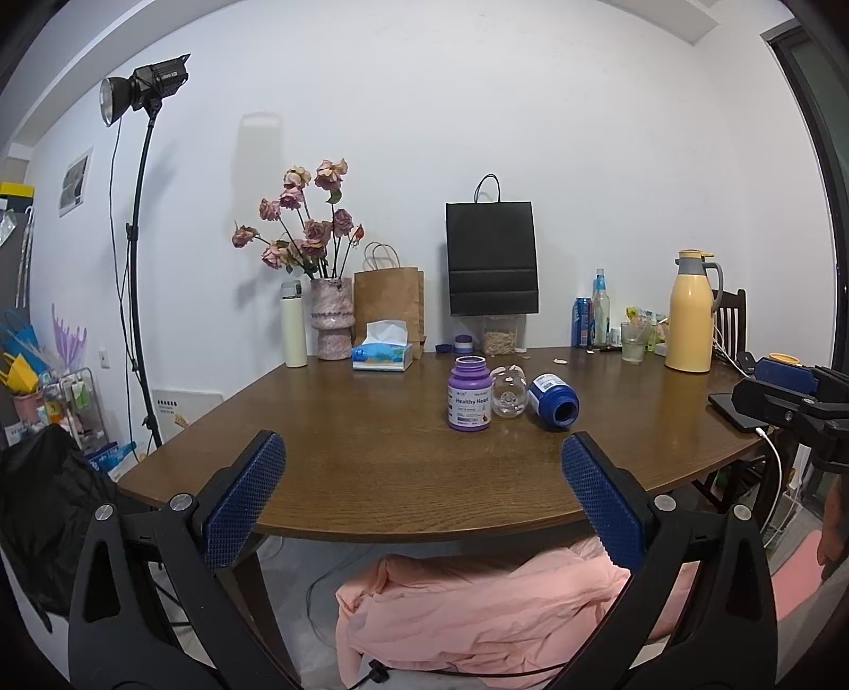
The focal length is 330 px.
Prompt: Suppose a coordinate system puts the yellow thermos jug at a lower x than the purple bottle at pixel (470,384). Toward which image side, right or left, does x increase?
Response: left

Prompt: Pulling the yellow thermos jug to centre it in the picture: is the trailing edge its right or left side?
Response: right

